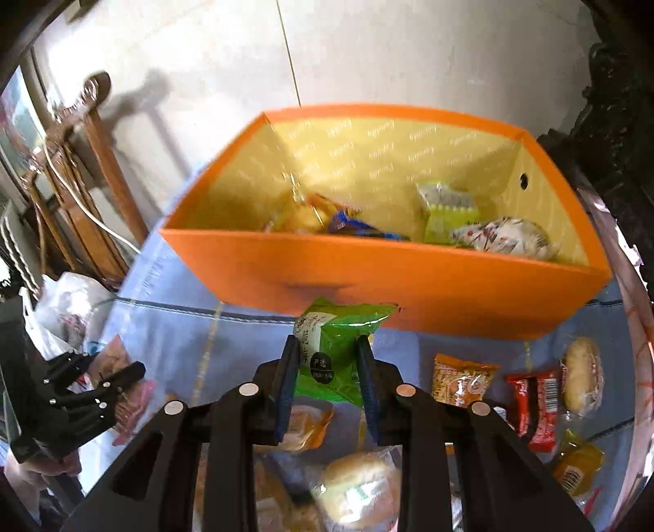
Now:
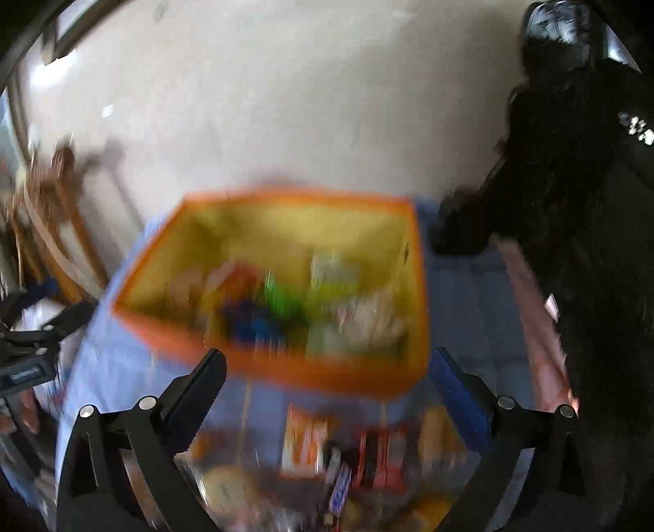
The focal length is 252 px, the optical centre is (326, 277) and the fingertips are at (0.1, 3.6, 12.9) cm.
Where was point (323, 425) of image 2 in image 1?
[479, 371]
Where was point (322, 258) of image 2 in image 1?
[428, 185]
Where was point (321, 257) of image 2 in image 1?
[426, 185]
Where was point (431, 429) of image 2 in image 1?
[580, 366]
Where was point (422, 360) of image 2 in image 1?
[595, 267]
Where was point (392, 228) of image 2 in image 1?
[504, 156]
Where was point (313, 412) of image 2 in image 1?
[463, 357]
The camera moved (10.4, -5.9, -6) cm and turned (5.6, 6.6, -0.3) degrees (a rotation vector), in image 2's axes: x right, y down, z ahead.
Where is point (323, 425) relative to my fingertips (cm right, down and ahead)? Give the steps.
Match in image 1: (479, 371)
Lens distortion: too large to triangulate
Depth by eye: about 22.4 cm
Right of the camera: about -0.3 cm
Down from the camera: about 15.1 cm
Offset = (right, down, depth) - fingertips = (-0.3, 15.1, 22.4) - (0.1, 3.6, 12.9) = (-0.4, 11.5, 9.5) cm
Is that point where the fingertips would close? no
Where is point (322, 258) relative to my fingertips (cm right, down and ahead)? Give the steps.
Match in image 1: (428, 185)
Lens distortion: too large to triangulate
Depth by eye: about 36.8 cm
Right of the camera = (x - centre x) * depth / focal length = (322 - 326) * 36.8 / 252 = -0.6 cm
Down from the camera = (y - centre y) * depth / focal length = (258 - 277) * 36.8 / 252 = -2.8 cm
Offset = (right, down, depth) - fingertips = (-0.6, -2.8, 36.8) - (0.1, 3.6, 12.9) = (-0.7, -6.4, 23.9) cm
Is that point where the fingertips would close? no
